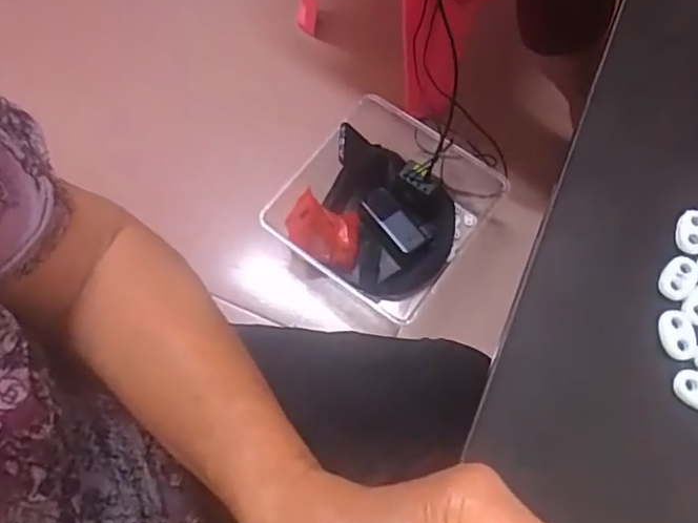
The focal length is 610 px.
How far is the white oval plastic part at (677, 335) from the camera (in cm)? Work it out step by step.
Edge pixels: (677, 310), (677, 361)
Actual size ~ 2.3 cm
Size in the image = 361 - 310 = 51 px
Depth = focal length * actual size / size in the image = 610 * 2.3 / 51 = 27.5 cm
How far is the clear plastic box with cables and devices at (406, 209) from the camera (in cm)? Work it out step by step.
Edge pixels: (432, 129), (325, 275)
Actual size ~ 31.4 cm
Size in the image = sqrt((432 - 325)**2 + (275 - 129)**2) = 181 px
Depth = focal length * actual size / size in the image = 610 * 31.4 / 181 = 105.8 cm
